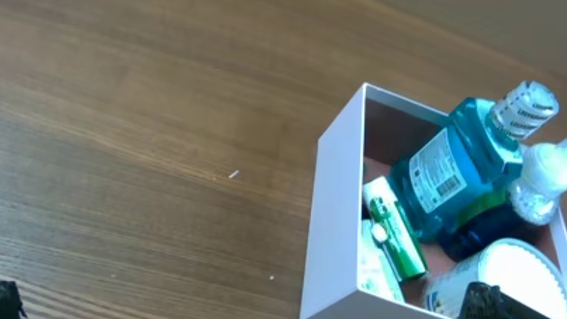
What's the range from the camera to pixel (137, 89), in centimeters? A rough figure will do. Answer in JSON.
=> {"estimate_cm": 43}
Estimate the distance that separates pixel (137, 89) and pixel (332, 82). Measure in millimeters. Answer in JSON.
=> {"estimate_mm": 227}
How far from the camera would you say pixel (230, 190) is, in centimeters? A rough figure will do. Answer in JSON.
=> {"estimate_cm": 41}
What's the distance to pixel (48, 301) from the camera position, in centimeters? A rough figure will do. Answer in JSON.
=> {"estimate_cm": 30}
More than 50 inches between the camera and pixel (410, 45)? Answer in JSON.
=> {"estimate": false}
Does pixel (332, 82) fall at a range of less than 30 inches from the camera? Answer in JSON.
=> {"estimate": true}
